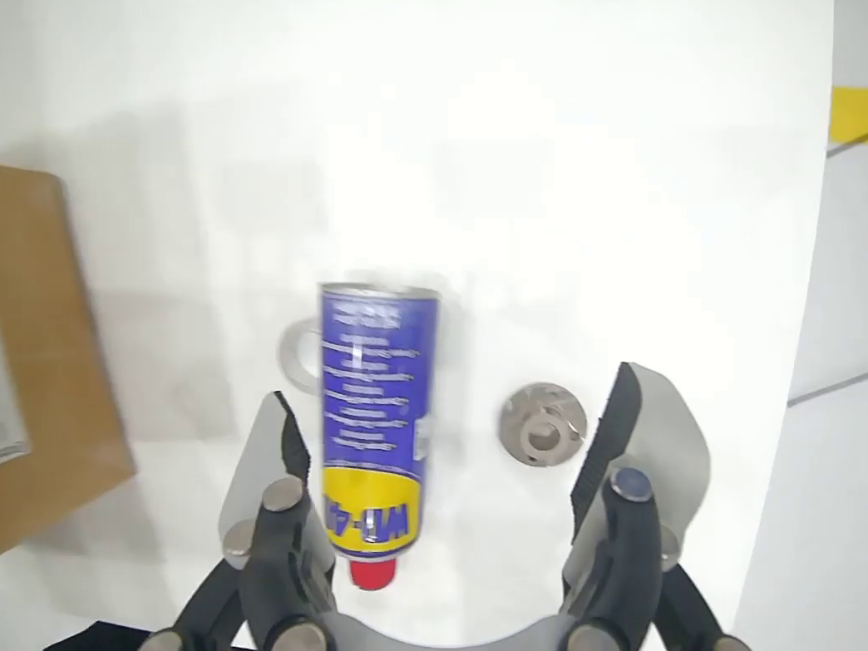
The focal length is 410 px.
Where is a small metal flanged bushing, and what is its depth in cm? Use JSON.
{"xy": [543, 420], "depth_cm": 24.6}
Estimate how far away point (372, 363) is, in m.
0.207
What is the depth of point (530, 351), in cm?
25.6
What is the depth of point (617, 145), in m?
0.224
